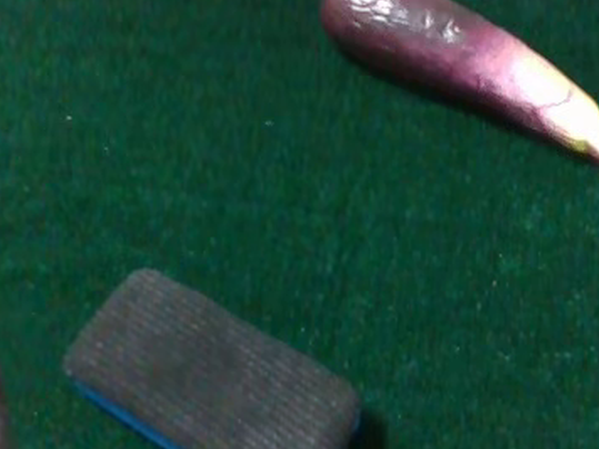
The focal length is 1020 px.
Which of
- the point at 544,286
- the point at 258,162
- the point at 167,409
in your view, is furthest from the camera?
the point at 258,162

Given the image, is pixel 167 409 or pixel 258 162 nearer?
pixel 167 409

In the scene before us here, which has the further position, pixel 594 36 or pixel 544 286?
pixel 594 36

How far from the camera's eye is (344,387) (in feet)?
1.303

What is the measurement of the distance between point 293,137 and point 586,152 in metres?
0.142

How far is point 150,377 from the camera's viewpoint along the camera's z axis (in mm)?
406

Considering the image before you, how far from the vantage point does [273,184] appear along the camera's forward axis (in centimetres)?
48.8

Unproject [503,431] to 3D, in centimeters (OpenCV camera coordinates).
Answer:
(8.1, 8.2, 40.8)

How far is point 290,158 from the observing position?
496 millimetres

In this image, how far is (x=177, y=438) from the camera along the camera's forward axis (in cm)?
39.6

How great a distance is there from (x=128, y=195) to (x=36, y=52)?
11.4 centimetres

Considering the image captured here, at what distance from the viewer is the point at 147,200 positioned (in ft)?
1.606

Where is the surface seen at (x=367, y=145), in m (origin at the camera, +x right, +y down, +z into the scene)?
(0.033, -0.038, 0.496)

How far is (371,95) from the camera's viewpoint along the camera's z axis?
514 mm

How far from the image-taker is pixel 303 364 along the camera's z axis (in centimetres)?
40.2

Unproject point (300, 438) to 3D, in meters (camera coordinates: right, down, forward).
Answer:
(0.001, 0.078, 0.385)

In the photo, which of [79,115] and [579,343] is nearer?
[579,343]

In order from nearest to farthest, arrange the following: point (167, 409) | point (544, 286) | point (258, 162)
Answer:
1. point (167, 409)
2. point (544, 286)
3. point (258, 162)

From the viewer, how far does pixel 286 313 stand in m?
0.448

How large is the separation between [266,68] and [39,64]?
0.392ft

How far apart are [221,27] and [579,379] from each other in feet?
0.875

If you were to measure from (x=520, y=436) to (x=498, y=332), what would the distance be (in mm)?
46

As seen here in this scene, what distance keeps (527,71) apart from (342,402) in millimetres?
185
